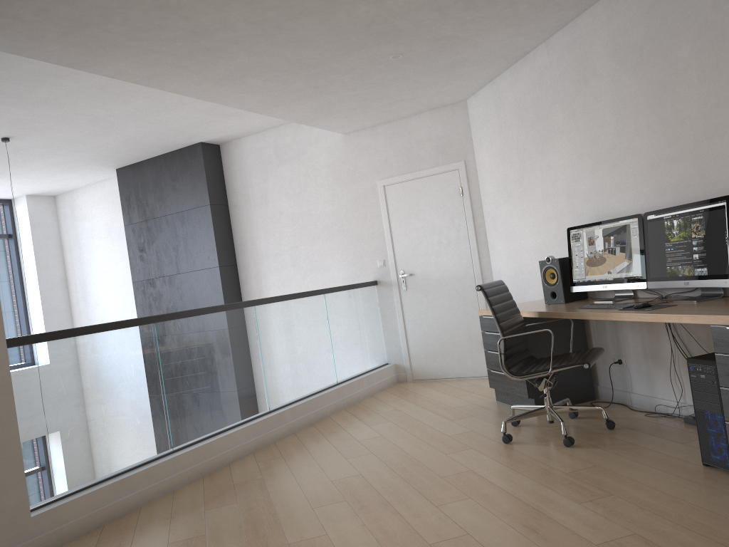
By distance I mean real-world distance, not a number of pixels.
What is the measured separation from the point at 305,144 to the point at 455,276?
7.51 ft

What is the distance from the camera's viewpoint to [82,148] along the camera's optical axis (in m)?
6.92

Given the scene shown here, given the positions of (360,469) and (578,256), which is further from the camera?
(578,256)

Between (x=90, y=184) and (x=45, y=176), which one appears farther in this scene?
(x=90, y=184)

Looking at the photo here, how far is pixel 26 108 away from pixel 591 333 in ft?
16.4

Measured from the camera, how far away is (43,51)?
11.9 feet

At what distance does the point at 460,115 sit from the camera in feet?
20.1

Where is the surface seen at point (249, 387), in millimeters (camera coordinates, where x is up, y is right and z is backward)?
(-870, -875, -4805)

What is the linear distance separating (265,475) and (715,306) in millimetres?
2742

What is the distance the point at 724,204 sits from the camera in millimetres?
3191

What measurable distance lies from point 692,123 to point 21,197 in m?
8.61

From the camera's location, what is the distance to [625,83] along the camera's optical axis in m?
3.98

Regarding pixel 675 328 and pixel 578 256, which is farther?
pixel 578 256

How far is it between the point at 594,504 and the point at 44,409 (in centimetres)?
281

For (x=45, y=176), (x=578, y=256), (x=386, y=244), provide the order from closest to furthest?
(x=578, y=256) < (x=386, y=244) < (x=45, y=176)

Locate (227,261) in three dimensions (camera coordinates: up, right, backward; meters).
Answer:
(0.14, -1.63, -7.51)

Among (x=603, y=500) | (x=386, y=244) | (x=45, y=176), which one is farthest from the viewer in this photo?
(x=45, y=176)

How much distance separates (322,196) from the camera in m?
6.98

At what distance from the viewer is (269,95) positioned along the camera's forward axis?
5.05 metres

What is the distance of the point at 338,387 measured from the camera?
18.7 feet

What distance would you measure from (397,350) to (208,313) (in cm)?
264

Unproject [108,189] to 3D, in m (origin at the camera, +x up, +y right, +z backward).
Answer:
(1.15, -3.52, -8.70)

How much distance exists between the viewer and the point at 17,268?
29.5ft
